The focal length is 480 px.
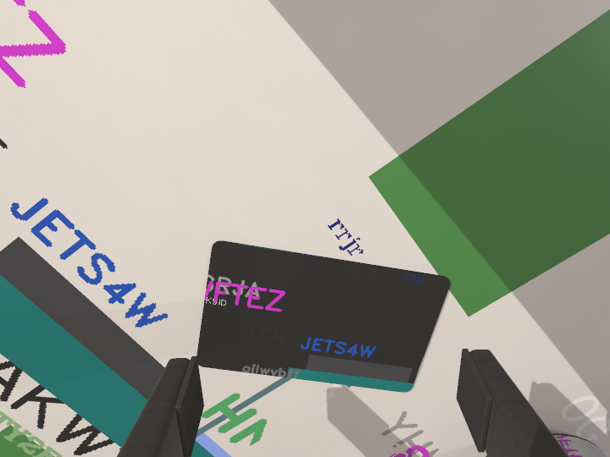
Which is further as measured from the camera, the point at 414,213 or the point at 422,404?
the point at 422,404

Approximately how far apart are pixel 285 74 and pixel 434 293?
93 millimetres

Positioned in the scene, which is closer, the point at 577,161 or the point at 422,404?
the point at 577,161

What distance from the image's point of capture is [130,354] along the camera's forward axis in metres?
0.181

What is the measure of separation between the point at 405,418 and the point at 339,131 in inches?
4.90

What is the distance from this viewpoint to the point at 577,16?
14.0 centimetres

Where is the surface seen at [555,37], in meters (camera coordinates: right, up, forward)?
(0.074, 0.056, 0.142)

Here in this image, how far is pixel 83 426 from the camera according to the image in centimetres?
19.4

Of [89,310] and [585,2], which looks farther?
[89,310]

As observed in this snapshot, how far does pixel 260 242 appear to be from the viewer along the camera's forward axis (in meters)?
0.165

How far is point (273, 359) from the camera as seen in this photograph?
184 mm

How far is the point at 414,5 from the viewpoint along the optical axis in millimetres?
137

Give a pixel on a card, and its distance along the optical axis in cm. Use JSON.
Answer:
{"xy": [317, 317], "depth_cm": 17.7}

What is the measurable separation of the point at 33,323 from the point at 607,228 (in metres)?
0.207

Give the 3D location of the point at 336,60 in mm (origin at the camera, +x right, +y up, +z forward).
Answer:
(9, 49, 142)

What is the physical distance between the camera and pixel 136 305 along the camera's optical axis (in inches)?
6.79

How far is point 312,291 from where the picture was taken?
0.173 metres

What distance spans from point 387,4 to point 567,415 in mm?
181
